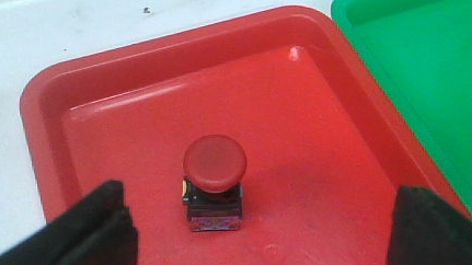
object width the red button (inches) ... 1.4
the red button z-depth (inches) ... 12.7
